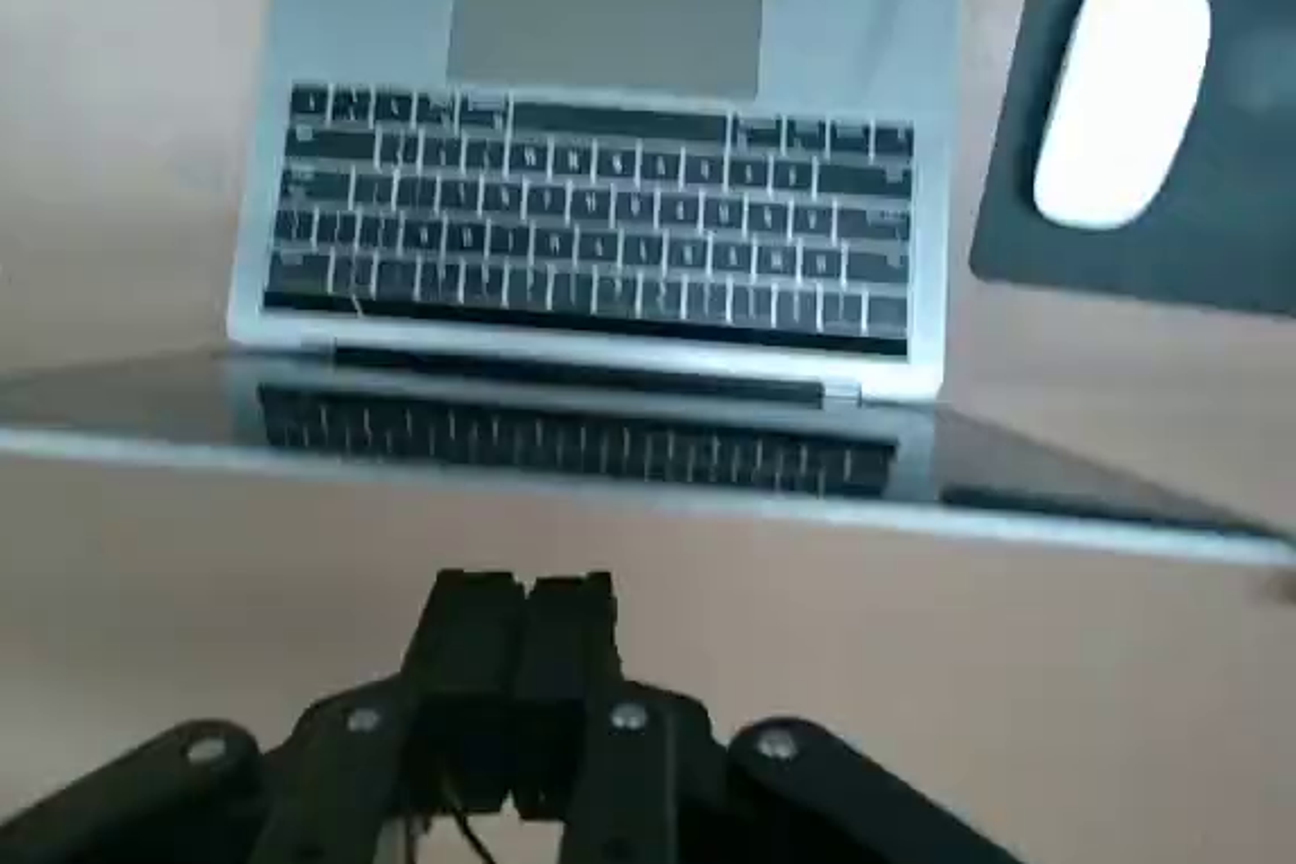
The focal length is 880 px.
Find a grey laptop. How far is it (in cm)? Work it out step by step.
Pixel: (564, 134)
Edge pixels: (259, 105), (949, 162)
Apparent size = sqrt((949 - 259)^2 + (162 - 105)^2) = 692 px
True size ≈ 30.2 cm
Distance from the camera = focal length * true size / apparent size = 880 * 30.2 / 692 = 38.4 cm
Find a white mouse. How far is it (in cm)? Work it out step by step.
Pixel: (1138, 48)
Edge pixels: (1060, 82), (1189, 117)
Apparent size = sqrt((1189 - 1060)^2 + (117 - 82)^2) = 134 px
True size ≈ 5.9 cm
Distance from the camera = focal length * true size / apparent size = 880 * 5.9 / 134 = 38.7 cm
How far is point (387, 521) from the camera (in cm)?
49.4
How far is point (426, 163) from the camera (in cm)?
38.1
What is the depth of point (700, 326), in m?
0.368
